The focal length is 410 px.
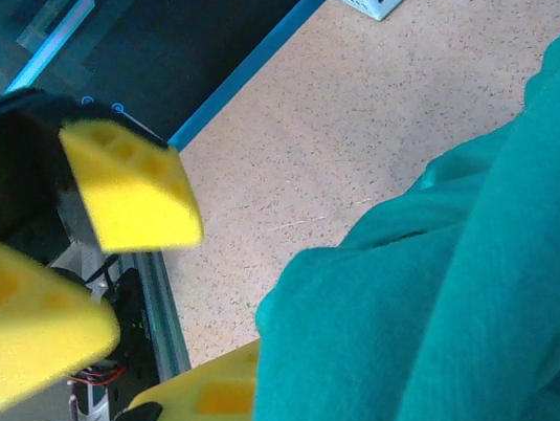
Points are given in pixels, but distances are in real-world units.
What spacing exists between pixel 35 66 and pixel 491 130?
1.897 feet

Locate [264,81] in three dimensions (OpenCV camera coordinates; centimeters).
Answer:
(-2.2, -18.3, 57.7)

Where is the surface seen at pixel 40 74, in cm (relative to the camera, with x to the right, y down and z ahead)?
(-33.6, -19.0, 57.3)

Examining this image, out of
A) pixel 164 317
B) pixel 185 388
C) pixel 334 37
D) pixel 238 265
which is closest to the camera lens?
pixel 185 388

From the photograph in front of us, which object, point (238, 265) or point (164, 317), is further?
point (164, 317)

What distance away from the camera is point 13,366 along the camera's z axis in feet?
0.334

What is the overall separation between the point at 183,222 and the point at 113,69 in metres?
0.546

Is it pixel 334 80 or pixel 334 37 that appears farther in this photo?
pixel 334 37

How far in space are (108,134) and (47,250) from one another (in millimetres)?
61

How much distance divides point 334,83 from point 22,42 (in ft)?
1.373

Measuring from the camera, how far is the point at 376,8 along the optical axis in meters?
0.459

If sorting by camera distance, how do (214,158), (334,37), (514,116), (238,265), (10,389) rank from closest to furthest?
(10,389) → (514,116) → (238,265) → (334,37) → (214,158)

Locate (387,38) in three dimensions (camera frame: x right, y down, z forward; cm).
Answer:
(12.2, -19.4, 45.5)

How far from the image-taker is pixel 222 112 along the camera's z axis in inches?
23.95

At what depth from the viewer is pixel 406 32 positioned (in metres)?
0.440

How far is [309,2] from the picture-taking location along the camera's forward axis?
612mm

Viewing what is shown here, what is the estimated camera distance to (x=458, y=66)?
37.6cm

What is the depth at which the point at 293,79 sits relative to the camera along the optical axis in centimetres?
53.3

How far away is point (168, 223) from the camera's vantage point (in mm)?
151

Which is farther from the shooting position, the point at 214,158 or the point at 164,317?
the point at 214,158

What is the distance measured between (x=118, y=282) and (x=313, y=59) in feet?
1.274

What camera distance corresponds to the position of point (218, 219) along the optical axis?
0.496 m

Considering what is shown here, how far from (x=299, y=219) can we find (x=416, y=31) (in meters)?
0.237
